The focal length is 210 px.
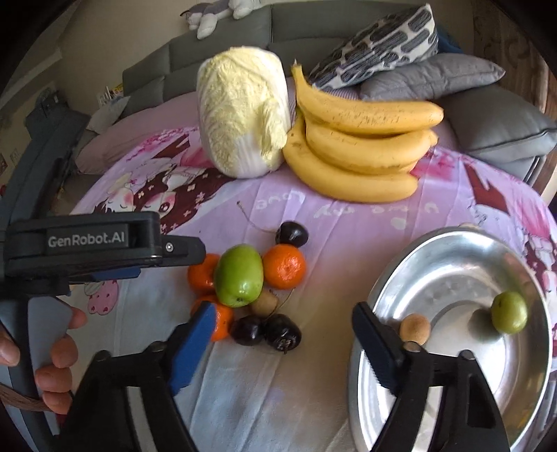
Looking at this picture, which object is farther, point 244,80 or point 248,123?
point 248,123

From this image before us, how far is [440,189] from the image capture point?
224 millimetres

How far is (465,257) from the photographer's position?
15.1 centimetres

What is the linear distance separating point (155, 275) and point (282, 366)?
166mm

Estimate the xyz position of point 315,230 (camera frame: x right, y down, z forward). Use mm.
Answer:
(33, -15, 213)

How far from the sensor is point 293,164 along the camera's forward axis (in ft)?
0.768

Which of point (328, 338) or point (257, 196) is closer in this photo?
point (328, 338)

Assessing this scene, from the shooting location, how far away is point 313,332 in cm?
15.5

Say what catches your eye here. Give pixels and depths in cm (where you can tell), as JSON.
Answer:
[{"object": "small brown fruit", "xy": [415, 329], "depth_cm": 12.4}, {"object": "green fruit", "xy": [509, 312]}, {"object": "bananas", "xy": [362, 142], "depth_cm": 19.7}, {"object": "metal bowl", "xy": [452, 250], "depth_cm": 15.3}]

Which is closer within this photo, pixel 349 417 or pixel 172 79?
pixel 349 417

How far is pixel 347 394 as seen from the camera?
100 millimetres

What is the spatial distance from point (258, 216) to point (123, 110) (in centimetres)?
191.2

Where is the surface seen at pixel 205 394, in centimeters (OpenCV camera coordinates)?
(-6.1, 11.9, 13.1)

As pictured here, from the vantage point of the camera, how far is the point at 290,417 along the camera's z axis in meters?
0.116

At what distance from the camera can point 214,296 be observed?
0.161 metres

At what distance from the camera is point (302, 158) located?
0.227 meters

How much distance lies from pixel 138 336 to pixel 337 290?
199 millimetres
